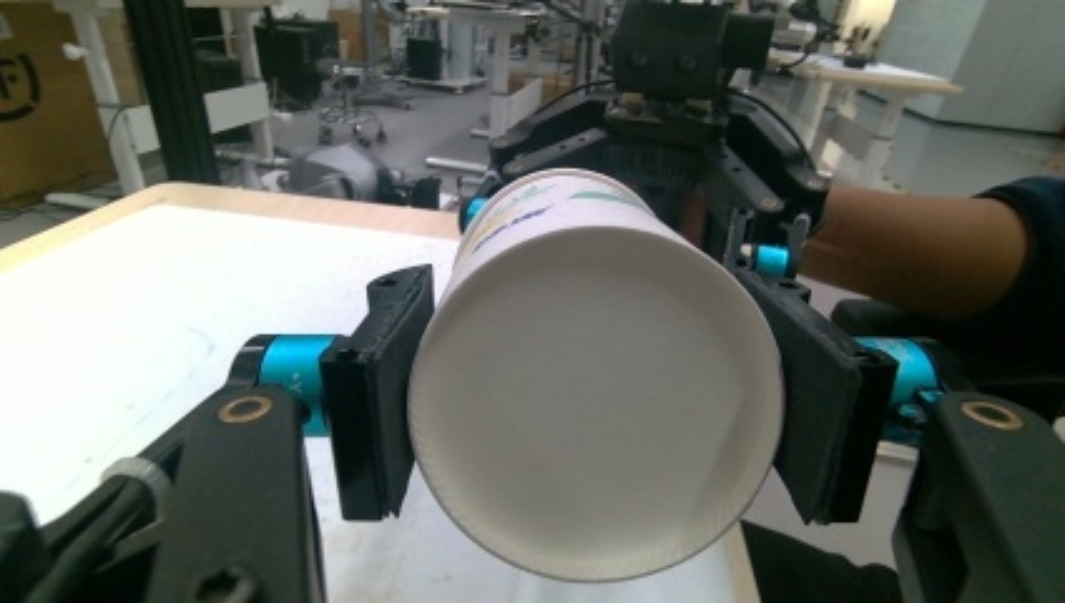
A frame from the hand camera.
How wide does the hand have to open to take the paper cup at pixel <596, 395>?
5.5 centimetres
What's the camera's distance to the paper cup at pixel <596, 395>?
7.8 centimetres
